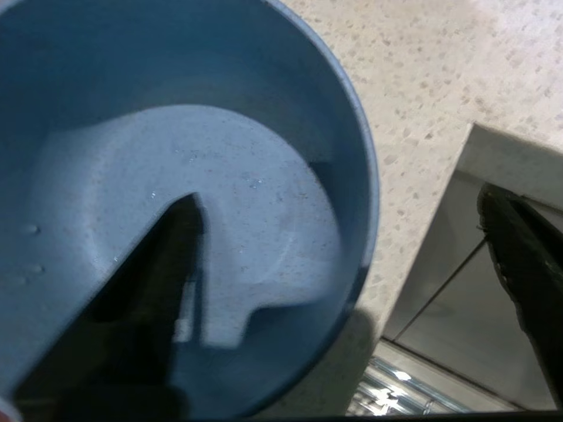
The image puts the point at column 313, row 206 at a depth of 5.6 inches.
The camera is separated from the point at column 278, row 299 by 5.4 inches.
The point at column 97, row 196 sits 6.2 inches from the camera.
